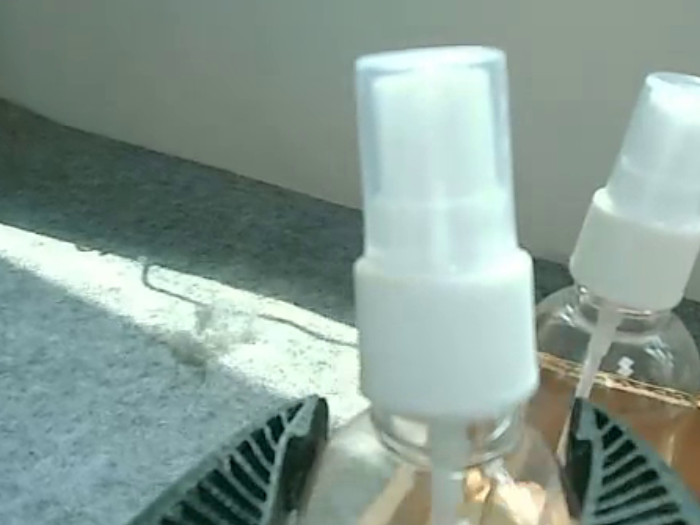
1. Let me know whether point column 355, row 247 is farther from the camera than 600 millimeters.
No.
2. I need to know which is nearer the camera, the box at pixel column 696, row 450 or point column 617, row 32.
The box at pixel column 696, row 450.
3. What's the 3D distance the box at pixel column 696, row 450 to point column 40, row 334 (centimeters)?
26.0 centimeters.
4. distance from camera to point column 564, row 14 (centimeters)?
33.3 centimeters.
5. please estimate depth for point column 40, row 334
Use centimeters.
31.1 centimeters.
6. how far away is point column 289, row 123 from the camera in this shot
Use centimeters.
45.2 centimeters.
